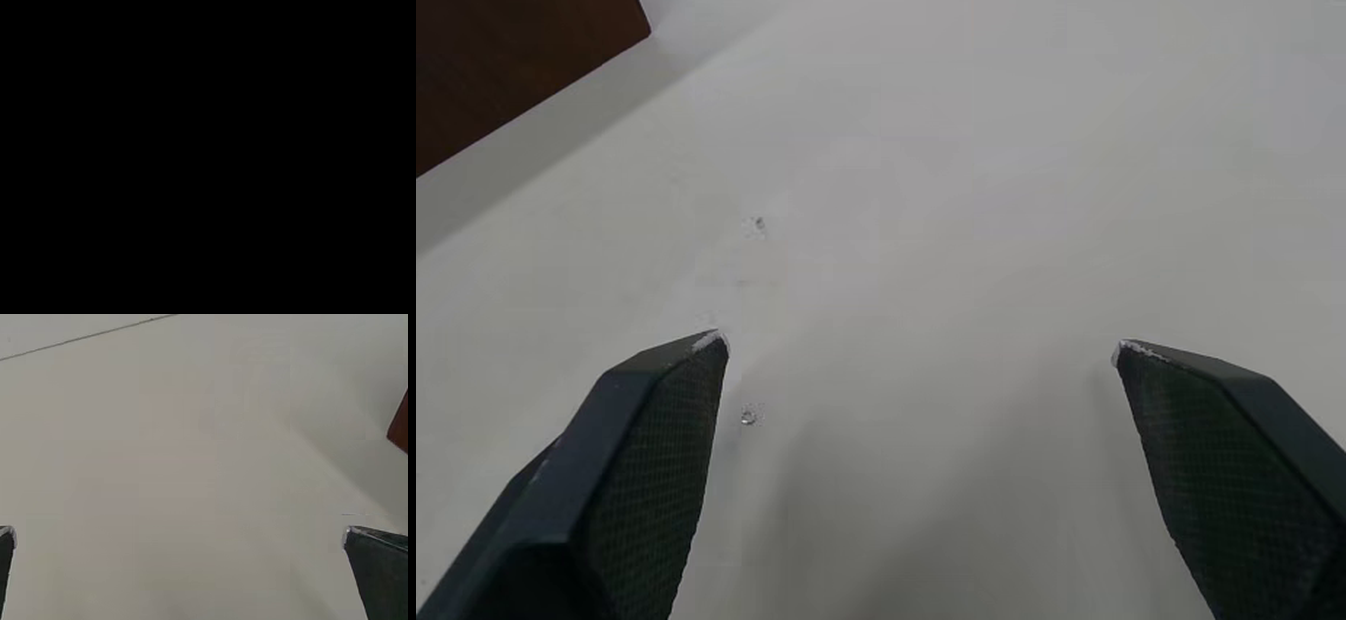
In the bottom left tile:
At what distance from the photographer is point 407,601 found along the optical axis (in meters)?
0.082

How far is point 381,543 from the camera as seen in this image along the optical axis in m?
0.092

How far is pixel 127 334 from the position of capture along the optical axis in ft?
0.946

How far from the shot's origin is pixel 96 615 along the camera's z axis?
0.487 feet

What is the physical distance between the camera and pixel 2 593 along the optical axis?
0.284 feet

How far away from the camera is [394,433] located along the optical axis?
0.226 metres

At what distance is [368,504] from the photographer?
20.4cm

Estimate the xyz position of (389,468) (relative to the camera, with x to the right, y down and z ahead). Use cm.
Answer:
(8.2, 0.1, 22.1)

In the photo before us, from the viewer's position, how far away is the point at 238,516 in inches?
7.45

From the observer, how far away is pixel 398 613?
8.4 centimetres
